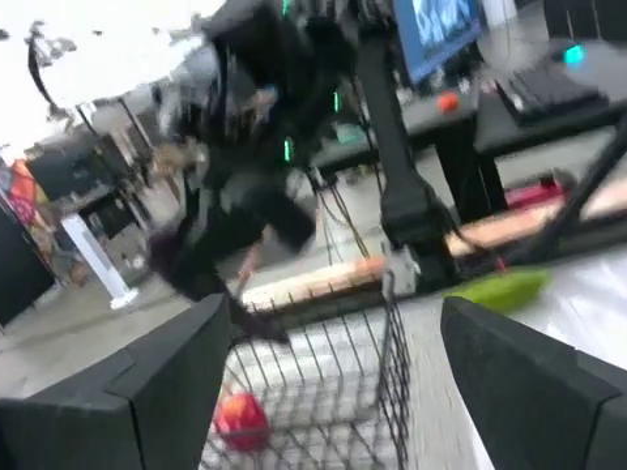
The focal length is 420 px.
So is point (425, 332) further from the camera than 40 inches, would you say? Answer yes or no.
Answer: no
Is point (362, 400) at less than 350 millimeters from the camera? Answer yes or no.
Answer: no
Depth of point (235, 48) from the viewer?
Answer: roughly 29.4 centimeters
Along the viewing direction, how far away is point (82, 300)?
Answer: roughly 406.4 centimeters
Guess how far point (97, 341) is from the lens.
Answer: roughly 310.0 centimeters
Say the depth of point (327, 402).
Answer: roughly 51.0 centimeters
